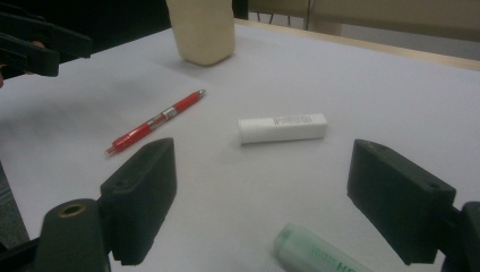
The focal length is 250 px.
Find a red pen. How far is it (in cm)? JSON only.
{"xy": [133, 137], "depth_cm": 26.8}
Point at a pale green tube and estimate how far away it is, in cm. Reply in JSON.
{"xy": [307, 254], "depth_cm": 15.2}
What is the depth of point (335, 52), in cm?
42.4
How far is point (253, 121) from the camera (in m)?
0.25
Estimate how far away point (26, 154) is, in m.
0.27
